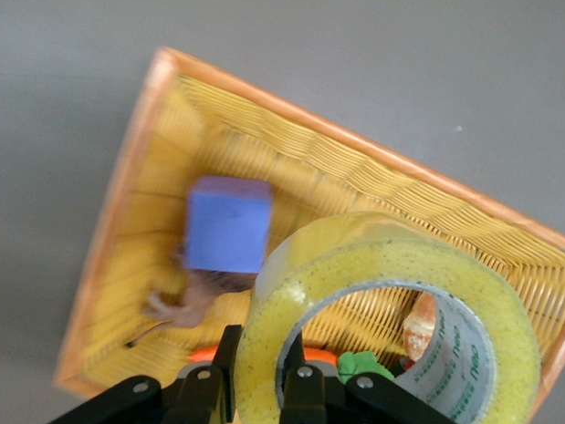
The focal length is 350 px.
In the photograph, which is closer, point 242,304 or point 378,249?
point 378,249

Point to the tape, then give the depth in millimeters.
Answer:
[386,304], 345 millimeters

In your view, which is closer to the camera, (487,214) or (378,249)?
(378,249)

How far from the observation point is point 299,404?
9.3cm

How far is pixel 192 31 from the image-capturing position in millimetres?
304

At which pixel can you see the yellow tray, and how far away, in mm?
(285, 169), 320 mm

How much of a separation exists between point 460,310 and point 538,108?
30.2 cm

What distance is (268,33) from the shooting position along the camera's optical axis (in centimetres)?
30.6

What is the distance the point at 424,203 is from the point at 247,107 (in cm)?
16.6

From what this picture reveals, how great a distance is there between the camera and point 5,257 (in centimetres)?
33.2

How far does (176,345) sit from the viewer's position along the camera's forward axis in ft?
1.14

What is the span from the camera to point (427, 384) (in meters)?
0.15

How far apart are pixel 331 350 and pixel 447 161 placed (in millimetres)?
216

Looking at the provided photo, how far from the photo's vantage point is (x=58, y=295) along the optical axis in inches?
13.39

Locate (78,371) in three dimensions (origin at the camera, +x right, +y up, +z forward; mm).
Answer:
(-169, -132, 290)

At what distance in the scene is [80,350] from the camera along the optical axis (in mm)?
287

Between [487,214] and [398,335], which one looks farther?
[398,335]

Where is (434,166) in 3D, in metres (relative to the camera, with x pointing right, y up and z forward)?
(0.143, 0.043, 0.330)

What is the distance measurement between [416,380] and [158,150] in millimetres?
227
